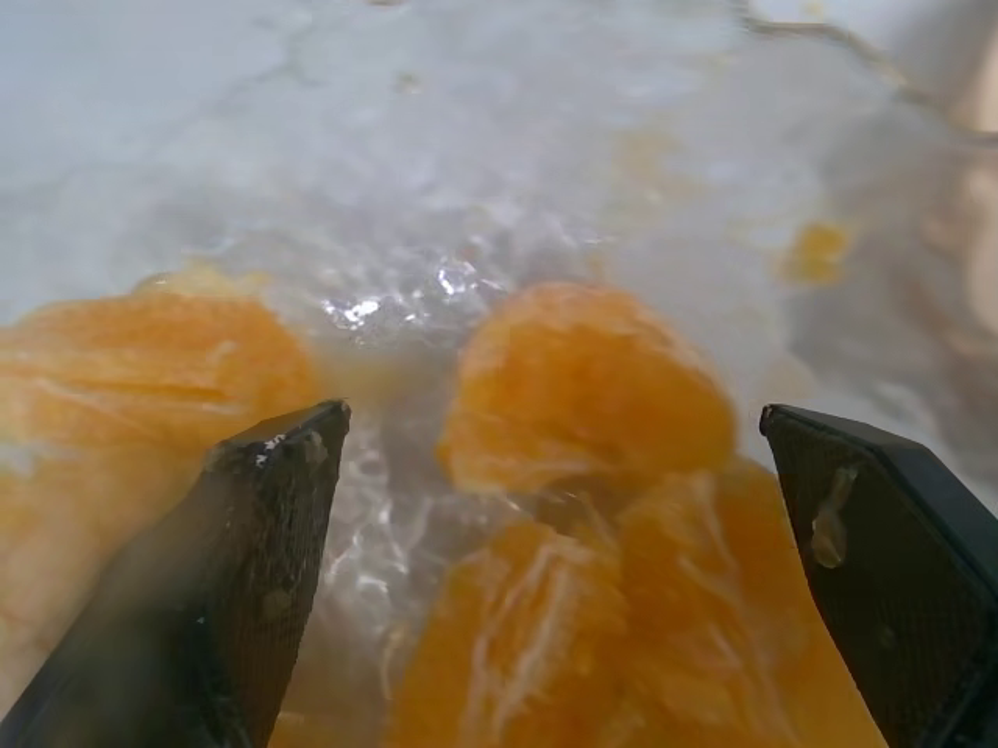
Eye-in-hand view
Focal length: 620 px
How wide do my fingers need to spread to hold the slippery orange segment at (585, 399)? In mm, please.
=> Maybe 41mm.
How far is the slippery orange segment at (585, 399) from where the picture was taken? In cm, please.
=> Approximately 9.7cm.
